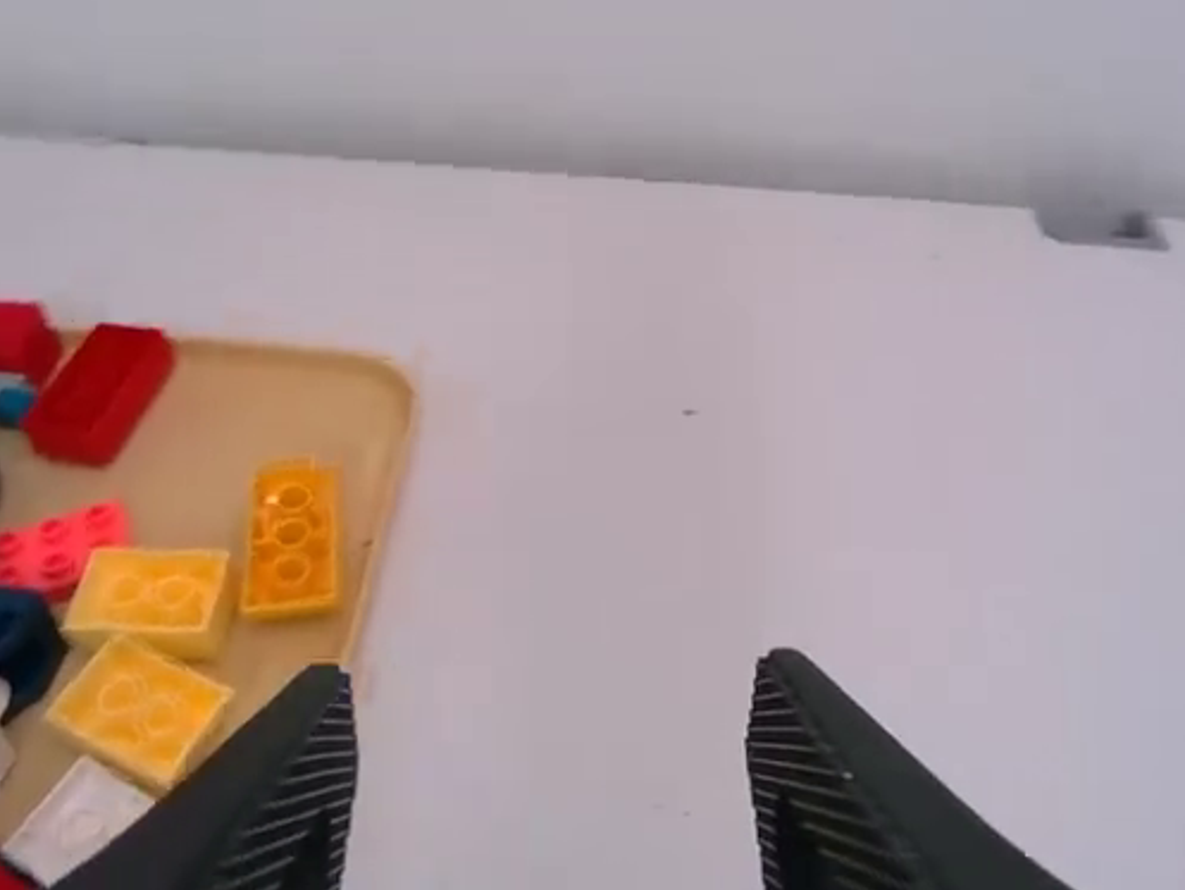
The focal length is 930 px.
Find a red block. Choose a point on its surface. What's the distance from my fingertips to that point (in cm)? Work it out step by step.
Where the fingertips would meet: pixel (554, 707), depth ≈ 9.5 cm
Red block: pixel (96, 397), depth ≈ 38.1 cm
Forward = object depth − fingertip depth = 38.1 − 9.5 = 28.6 cm
Right of the fingertips ≈ -18.7 cm
Down from the fingertips ≈ -2.3 cm
Distance = √(forward² + right² + down²) = √(28.6² + (-18.7)² + (-2.3)²) = 34.2 cm
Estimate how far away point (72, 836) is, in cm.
26.8
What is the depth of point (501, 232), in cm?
50.1
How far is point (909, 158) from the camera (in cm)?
54.3
